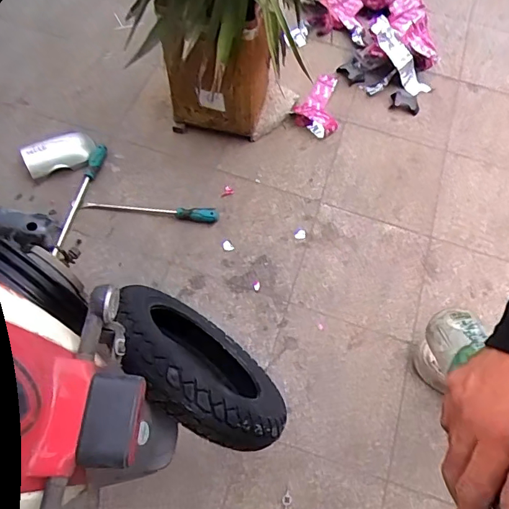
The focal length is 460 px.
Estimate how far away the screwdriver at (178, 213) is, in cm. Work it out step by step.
Opposite edges: (81, 207), (219, 213)
Physical span parallel to the image plane ≈ 34.5 cm
Span in the image = √((219 - 81)² + (213 - 207)²) = 138 px
Distance = focal length × physical span / span in the image = 460 × 34.5 / 138 = 115.0 cm
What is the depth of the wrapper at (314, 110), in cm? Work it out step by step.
Opposite edges: (320, 75), (320, 139)
Physical span parallel to the image plane ≈ 19.0 cm
Span in the image = 139 - 75 = 64 px
Distance = focal length × physical span / span in the image = 460 × 19.0 / 64 = 136.6 cm
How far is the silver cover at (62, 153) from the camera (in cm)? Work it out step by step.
Opposite edges: (24, 164), (95, 144)
Physical span parallel to the image plane ≈ 19.0 cm
Span in the image = √((95 - 24)² + (164 - 144)²) = 74 px
Distance = focal length × physical span / span in the image = 460 × 19.0 / 74 = 118.1 cm
